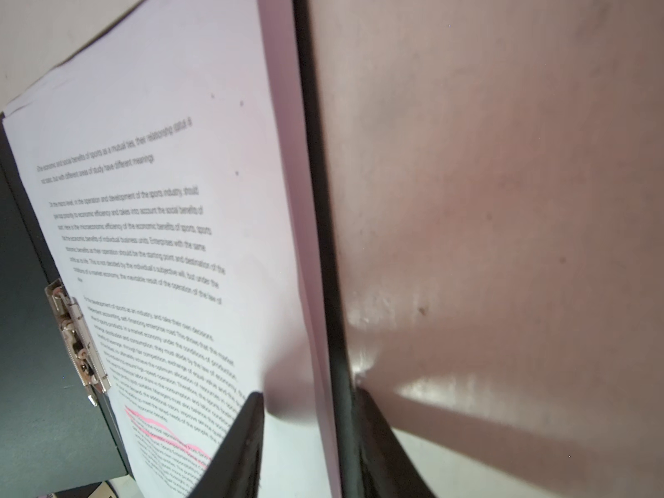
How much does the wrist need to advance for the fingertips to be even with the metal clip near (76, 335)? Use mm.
It's 102mm.

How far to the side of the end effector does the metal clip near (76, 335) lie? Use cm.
Probably 17.3cm to the left.

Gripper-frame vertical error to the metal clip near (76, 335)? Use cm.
You'd move 6.6cm down.

